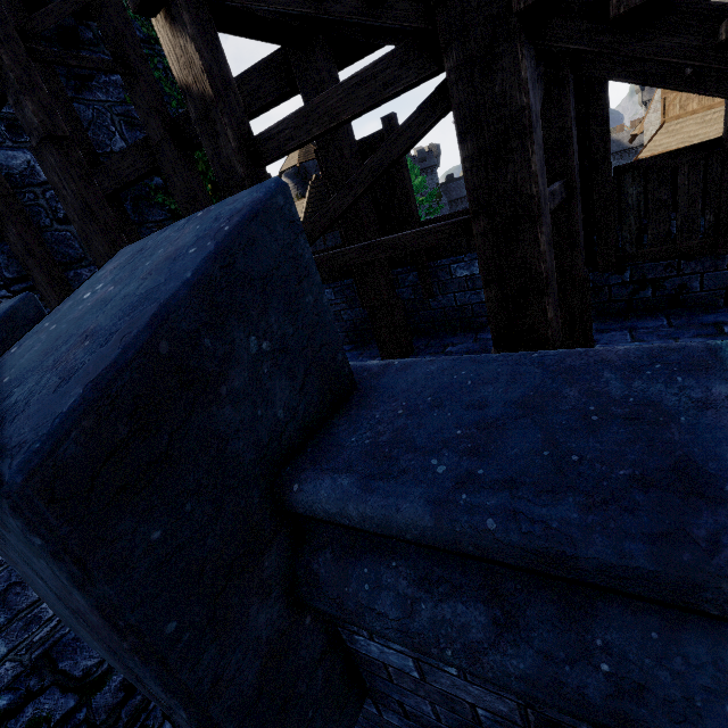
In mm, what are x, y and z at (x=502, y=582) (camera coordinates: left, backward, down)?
(-380, -1001, 602)

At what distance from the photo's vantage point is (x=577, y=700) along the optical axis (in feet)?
2.87

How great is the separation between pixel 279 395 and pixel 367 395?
1.57 ft

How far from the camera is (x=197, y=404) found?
108 cm

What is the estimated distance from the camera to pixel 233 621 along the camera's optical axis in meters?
1.15

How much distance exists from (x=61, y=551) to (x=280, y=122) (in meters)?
2.78

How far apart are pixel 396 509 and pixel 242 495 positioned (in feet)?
1.70

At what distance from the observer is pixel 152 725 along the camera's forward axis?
22.0 ft

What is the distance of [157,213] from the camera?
7219 mm

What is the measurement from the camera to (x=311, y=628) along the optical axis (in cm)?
144

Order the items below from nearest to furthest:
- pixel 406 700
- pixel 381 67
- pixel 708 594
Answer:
1. pixel 708 594
2. pixel 406 700
3. pixel 381 67

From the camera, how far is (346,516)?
116 cm

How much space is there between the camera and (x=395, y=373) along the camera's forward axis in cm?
183

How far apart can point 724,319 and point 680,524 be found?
378 cm

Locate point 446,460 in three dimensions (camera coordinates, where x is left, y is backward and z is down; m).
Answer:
(-0.26, -1.14, 0.30)

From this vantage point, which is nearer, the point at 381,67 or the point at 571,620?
the point at 571,620

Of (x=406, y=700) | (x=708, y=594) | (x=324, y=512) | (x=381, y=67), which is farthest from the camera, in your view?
(x=381, y=67)

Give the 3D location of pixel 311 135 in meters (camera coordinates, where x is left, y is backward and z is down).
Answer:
(0.36, -2.51, -1.57)

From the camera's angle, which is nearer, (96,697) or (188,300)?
(188,300)

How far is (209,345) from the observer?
113cm

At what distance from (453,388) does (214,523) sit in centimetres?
101

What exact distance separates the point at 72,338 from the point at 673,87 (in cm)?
373

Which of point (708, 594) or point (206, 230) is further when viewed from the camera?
point (206, 230)
